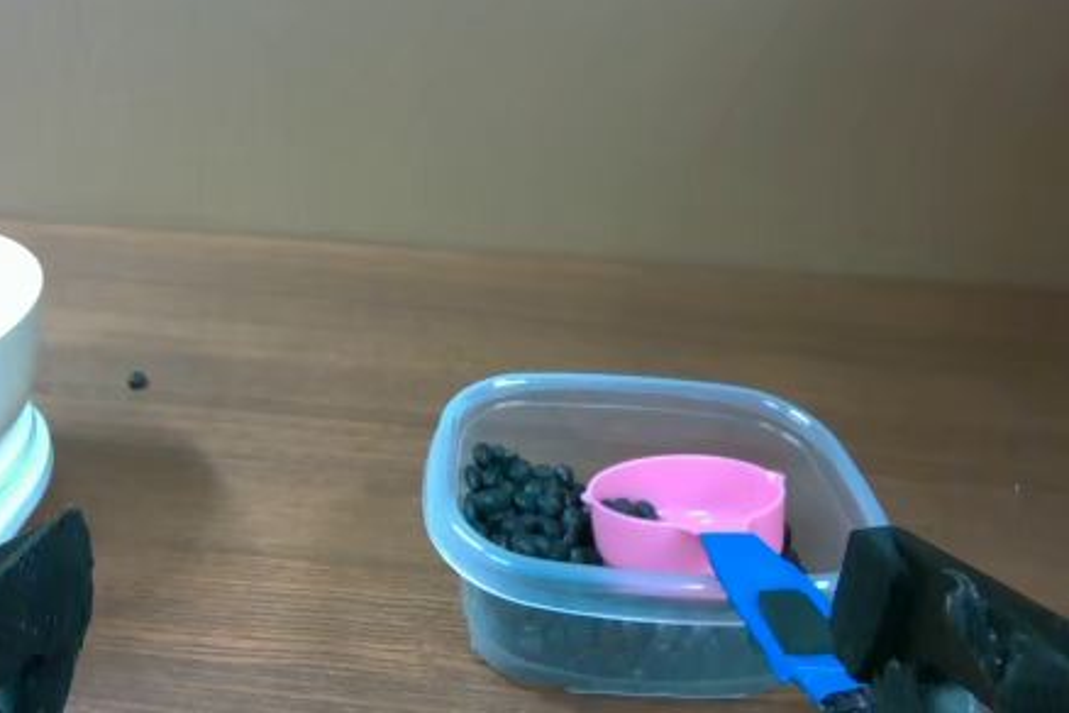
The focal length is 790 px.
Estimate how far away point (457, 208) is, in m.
0.629
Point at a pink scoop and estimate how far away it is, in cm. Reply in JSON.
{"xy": [716, 494], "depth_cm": 32.7}
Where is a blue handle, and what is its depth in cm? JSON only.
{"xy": [760, 577], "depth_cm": 23.0}
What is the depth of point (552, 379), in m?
0.340
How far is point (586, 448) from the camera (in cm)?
34.7
